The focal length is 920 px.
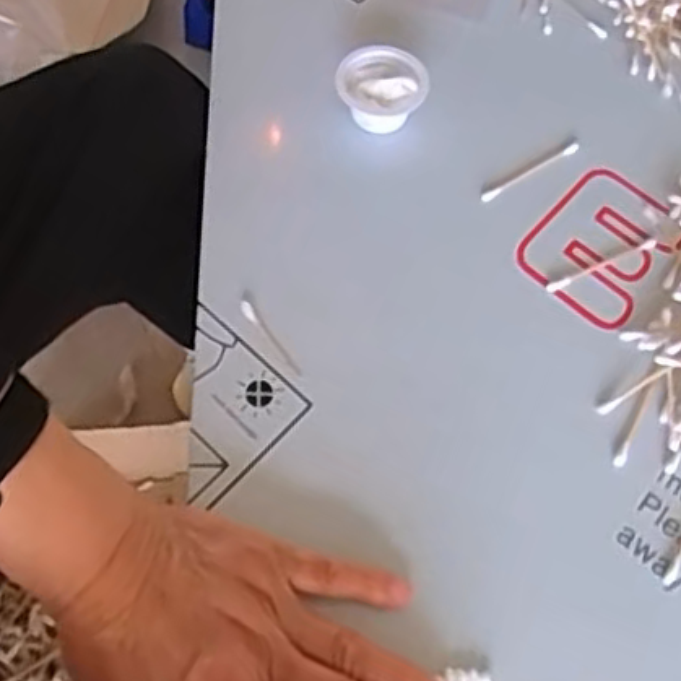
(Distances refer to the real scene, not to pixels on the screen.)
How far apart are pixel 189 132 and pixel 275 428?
22.1 cm

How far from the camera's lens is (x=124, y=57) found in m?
0.549

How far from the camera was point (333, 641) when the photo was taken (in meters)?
0.412

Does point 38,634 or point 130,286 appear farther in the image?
point 38,634

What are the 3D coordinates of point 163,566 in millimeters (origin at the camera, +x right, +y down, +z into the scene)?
(-72, 89, 404)

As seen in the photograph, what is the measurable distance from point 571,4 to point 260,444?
36.5 cm

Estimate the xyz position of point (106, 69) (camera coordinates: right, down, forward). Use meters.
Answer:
(-0.146, -0.170, 0.554)

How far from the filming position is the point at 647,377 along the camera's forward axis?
475 mm

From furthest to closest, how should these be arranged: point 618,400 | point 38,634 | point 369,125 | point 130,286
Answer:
point 38,634 > point 130,286 > point 369,125 > point 618,400

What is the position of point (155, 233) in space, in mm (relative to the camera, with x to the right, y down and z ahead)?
(-127, -77, 632)

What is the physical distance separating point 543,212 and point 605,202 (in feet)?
0.127

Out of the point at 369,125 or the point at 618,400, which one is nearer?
the point at 618,400

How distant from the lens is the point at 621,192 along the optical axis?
1.740 ft

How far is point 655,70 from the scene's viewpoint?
564 mm

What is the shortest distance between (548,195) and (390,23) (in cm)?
15.6

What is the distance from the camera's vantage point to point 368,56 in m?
0.533

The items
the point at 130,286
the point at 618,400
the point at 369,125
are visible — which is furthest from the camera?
the point at 130,286

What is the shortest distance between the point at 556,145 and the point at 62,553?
0.349m

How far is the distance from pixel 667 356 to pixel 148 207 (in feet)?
1.134

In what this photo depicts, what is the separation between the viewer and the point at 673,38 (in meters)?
0.572

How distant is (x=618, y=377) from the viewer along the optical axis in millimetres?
478

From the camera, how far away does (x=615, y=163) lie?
0.537 m
